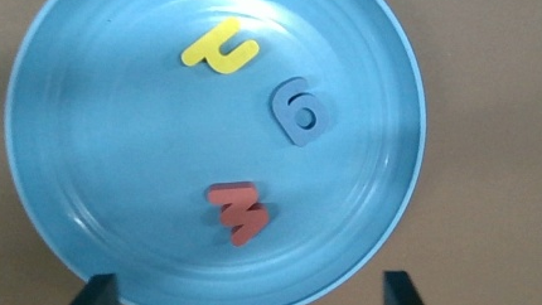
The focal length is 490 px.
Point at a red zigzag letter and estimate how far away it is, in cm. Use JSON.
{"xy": [243, 212], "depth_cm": 25.4}
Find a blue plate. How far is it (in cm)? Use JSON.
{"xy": [122, 132], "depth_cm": 24.4}
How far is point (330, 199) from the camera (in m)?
0.262
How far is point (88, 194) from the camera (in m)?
0.245
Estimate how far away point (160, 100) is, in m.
0.244
